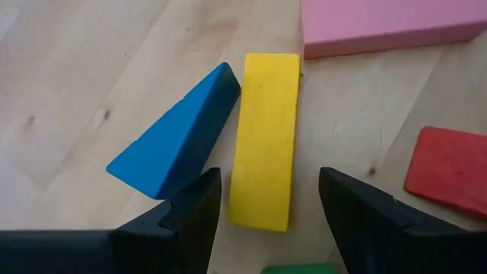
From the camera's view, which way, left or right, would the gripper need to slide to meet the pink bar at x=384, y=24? right
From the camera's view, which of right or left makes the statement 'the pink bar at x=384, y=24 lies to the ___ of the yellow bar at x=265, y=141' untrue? left
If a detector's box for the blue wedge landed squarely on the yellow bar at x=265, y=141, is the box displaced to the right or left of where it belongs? right
